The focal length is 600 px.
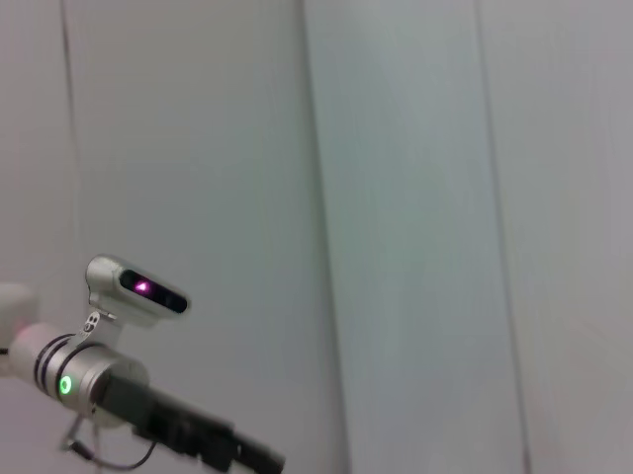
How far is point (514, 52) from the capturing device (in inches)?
23.38

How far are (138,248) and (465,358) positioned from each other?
1.496 feet

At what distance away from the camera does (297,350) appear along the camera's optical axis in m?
0.91

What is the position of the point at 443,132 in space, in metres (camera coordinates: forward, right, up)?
(0.696, 0.139, 0.124)

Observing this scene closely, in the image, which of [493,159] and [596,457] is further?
[493,159]

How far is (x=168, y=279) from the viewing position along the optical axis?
0.84m

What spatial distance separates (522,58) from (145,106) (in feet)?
1.68

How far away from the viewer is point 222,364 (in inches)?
33.86

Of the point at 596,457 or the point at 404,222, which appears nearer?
the point at 596,457

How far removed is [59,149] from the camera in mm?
795

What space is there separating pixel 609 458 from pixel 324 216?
0.55 metres

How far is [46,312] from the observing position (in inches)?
30.43

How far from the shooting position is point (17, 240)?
0.77m

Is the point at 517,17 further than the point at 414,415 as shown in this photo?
No

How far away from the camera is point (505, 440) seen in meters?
0.62

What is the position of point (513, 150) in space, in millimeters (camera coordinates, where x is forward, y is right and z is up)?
(599, 189, 88)

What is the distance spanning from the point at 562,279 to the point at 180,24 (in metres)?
0.64
